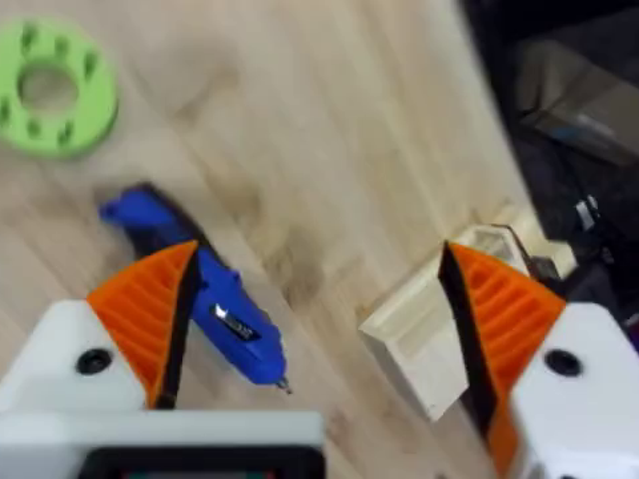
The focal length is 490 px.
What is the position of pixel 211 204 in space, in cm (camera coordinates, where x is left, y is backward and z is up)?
(9.3, -41.4, 3.0)

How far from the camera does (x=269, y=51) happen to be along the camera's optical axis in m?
0.42

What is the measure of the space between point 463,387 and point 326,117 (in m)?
0.31

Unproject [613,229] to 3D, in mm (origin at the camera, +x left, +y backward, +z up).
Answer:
(-1251, -2084, 43)

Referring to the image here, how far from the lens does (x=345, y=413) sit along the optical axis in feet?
1.65

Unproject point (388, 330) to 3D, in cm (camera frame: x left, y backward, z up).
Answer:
(-6.6, -47.4, -8.8)

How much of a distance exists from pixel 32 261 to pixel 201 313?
0.13 m

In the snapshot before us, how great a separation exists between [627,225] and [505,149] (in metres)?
1.93

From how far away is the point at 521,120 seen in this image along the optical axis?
1.75 m

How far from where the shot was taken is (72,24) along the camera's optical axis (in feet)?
1.14

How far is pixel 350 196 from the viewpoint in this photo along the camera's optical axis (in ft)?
1.56

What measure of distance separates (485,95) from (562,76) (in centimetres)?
143.5

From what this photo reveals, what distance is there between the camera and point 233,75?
40.7 cm

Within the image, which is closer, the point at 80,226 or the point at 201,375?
the point at 80,226

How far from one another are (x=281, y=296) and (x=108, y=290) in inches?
11.63

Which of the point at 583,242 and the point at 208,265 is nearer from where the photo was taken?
the point at 208,265

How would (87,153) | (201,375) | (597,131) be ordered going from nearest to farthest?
(87,153), (201,375), (597,131)

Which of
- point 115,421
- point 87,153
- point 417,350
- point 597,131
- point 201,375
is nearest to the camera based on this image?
point 115,421

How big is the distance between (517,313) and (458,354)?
386 mm

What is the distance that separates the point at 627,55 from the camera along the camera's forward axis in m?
2.00

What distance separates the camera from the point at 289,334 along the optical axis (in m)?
0.46

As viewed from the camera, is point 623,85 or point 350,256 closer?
point 350,256

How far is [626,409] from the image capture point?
9.8 cm
